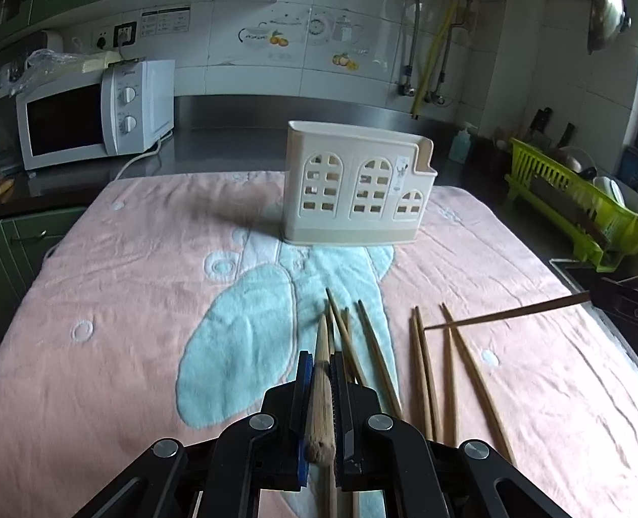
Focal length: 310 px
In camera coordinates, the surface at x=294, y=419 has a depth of 8 cm.
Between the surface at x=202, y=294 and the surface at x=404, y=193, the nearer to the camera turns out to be the surface at x=202, y=294.
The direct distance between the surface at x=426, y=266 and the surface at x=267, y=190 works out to 29 cm.
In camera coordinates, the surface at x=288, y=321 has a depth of 28 cm.
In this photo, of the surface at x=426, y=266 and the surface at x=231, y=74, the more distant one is the surface at x=231, y=74.
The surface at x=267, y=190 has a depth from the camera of 52 cm.
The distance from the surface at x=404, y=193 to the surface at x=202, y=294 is 27 cm.
